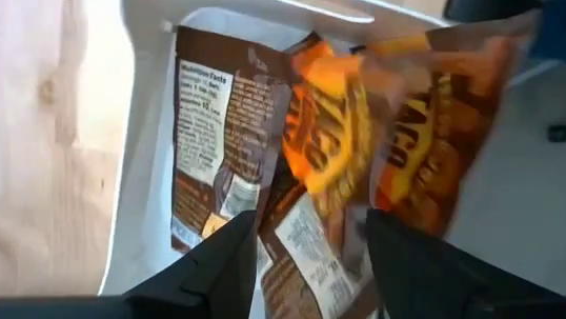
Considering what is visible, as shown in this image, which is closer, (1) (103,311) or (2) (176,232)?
(1) (103,311)

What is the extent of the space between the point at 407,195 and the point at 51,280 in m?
0.238

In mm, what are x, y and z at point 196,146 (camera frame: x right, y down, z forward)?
(-46, -7, 181)

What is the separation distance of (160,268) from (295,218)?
13.4cm

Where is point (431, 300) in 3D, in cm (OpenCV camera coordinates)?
(3.0, 2.8, 6.7)

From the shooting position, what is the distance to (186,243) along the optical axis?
0.189 meters

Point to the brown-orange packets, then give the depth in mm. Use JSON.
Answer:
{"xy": [337, 152], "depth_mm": 130}

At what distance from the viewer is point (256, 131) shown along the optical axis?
15.7 cm

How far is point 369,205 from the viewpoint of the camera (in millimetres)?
122

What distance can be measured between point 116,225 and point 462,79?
0.691 feet

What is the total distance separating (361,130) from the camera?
0.124 meters

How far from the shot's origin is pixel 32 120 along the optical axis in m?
0.194

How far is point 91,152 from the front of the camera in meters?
0.204

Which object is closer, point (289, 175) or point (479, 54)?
point (479, 54)

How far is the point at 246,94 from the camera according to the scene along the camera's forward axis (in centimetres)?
15.8

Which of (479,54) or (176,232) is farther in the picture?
(176,232)

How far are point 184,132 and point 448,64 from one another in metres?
0.130

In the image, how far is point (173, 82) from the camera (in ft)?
0.643
